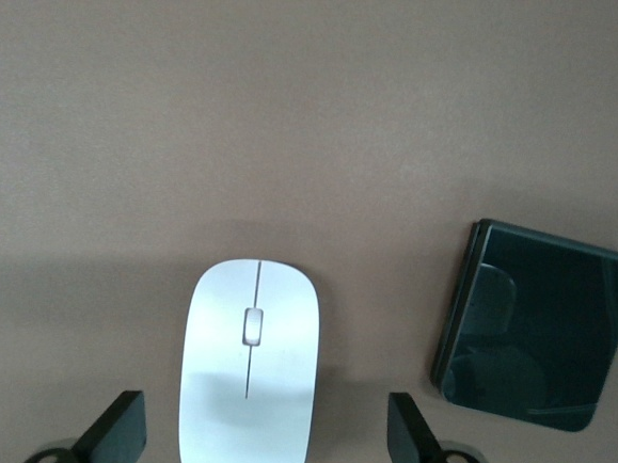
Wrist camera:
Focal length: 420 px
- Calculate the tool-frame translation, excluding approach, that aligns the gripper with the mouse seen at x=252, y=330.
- It's 0.006 m left and 0.033 m up in the gripper's frame.
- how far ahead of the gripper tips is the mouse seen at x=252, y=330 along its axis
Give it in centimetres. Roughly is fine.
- 1 centimetre.
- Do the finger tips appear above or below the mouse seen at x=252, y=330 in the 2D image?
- In the 2D image, the finger tips are below the mouse seen at x=252, y=330.
